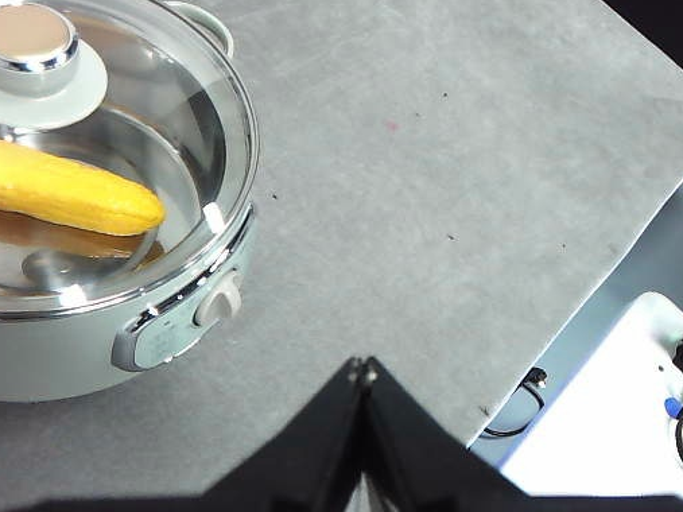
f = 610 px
Depth comparison between pixel column 470, row 315 and the corn at column 46, row 185: which is farther?
Answer: Pixel column 470, row 315.
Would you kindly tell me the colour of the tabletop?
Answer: Grey
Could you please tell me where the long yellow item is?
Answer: The long yellow item is inside the pot, under its clear lid.
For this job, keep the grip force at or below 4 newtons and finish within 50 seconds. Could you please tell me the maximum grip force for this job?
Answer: 4 newtons
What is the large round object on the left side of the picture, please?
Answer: A cooking pot with a clear lid
